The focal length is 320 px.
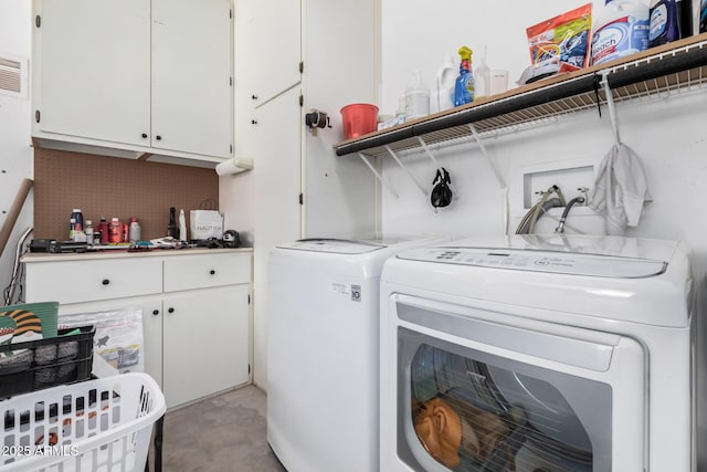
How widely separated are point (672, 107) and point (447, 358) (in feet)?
3.74

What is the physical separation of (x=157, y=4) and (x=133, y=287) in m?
1.89

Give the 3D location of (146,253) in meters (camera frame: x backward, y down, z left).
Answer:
(-1.91, 0.10, 1.22)

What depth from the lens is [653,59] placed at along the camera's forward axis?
89 cm

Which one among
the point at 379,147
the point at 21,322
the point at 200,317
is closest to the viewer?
the point at 21,322

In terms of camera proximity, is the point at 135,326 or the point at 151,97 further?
the point at 151,97

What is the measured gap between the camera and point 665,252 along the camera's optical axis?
72cm

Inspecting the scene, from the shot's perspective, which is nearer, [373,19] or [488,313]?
[488,313]

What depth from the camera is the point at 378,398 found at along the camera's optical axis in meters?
1.04

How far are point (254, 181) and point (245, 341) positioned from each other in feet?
3.70

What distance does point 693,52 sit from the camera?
2.70 ft

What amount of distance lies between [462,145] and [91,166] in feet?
8.04

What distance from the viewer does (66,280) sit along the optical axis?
1690 millimetres

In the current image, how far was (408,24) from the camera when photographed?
1.90 metres

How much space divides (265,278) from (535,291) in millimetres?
1797

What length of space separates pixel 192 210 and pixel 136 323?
42.3 inches

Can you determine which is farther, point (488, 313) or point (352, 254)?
point (352, 254)

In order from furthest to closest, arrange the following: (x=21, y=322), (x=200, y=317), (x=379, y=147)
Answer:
(x=200, y=317) > (x=379, y=147) > (x=21, y=322)

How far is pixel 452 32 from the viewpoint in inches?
66.1

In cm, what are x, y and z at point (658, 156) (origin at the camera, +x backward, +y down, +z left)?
(-111, -27, -105)

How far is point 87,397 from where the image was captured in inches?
39.0

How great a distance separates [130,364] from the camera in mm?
1769

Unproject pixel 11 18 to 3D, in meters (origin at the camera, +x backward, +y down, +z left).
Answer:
(-2.07, -1.39, 2.19)
